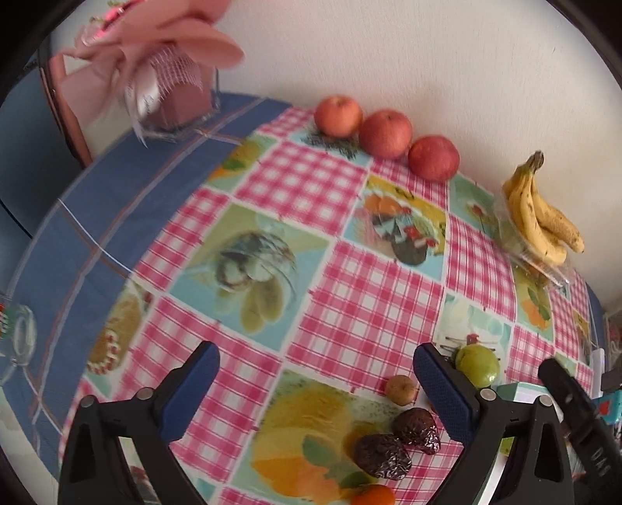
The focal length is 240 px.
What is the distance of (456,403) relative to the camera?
0.215ft

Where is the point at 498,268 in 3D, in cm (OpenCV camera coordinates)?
(24.5, -0.7, 25.1)

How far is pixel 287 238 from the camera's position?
0.741ft

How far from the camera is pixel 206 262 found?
205 millimetres

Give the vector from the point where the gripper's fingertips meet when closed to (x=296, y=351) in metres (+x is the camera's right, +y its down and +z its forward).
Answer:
(-0.015, 0.028, 0.053)

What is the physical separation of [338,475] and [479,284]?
24.7 centimetres

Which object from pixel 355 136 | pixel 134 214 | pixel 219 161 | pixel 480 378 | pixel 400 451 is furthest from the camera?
pixel 355 136

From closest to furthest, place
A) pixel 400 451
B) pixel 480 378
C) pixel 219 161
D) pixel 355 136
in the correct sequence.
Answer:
1. pixel 400 451
2. pixel 480 378
3. pixel 219 161
4. pixel 355 136

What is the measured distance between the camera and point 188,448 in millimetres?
133

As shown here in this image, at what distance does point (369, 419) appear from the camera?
0.17 m

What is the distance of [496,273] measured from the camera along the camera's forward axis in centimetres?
24.5

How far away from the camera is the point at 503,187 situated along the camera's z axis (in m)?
0.25

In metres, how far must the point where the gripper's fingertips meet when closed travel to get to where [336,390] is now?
0.07

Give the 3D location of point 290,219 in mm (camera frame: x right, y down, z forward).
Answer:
(-24, -55, 235)

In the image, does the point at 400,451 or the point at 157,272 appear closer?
the point at 400,451

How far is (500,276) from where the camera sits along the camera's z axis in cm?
24.4

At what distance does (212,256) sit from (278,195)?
0.316 ft

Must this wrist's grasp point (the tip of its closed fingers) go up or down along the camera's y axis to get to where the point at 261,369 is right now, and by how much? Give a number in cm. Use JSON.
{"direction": "down", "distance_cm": 4.0}

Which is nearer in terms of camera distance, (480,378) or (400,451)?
(400,451)

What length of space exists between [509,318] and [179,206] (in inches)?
16.18

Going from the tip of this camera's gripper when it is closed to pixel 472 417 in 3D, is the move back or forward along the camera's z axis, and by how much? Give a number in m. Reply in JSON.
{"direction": "back", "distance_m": 0.075}

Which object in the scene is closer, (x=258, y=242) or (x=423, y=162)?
(x=258, y=242)

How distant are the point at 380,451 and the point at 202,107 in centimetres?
48.0

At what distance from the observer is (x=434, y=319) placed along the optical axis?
210 mm

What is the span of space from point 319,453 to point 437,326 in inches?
6.20

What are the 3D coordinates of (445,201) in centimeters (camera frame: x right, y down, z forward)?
(18.9, -10.5, 29.7)

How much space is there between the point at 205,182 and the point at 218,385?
0.22 meters
